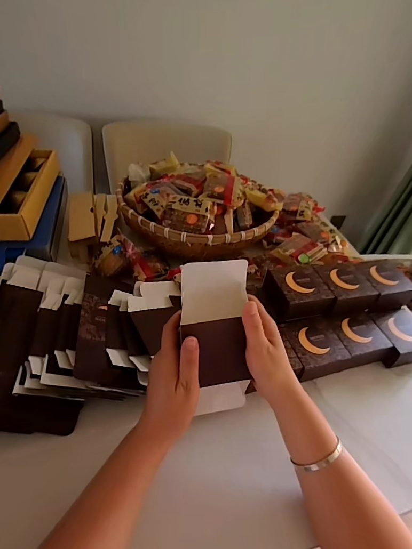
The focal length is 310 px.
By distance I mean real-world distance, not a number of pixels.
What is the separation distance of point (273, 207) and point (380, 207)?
1.19 meters

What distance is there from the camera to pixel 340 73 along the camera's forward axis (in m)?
1.36

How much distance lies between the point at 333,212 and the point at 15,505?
168.9 centimetres

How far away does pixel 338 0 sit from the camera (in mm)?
1207

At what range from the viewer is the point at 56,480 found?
14.97 inches

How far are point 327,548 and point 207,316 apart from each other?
0.27 metres

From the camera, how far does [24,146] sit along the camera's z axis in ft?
2.31

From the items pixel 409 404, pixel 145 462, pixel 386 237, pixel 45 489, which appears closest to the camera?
pixel 145 462

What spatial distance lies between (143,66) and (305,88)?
2.388 feet

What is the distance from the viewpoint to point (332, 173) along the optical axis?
1.57 meters

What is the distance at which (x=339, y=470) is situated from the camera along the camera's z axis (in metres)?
0.34

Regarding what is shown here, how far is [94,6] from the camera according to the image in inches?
41.67

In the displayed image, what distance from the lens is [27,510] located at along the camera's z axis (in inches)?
14.21

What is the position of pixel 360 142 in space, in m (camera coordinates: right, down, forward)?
(0.745, -0.640, 1.481)

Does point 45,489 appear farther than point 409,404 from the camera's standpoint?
No

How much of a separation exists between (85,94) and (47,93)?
14.3 cm

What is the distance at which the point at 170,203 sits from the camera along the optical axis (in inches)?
23.01

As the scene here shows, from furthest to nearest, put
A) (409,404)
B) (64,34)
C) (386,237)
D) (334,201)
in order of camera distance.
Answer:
(334,201), (386,237), (64,34), (409,404)

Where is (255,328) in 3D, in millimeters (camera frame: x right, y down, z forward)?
(56, 61, 347)

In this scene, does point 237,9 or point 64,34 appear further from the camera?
point 237,9

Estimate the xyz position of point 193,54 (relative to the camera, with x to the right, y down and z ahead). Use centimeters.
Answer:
(-5.2, -90.9, 126.8)

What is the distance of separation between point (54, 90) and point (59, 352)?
3.674ft

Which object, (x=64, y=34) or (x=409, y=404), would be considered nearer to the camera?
(x=409, y=404)
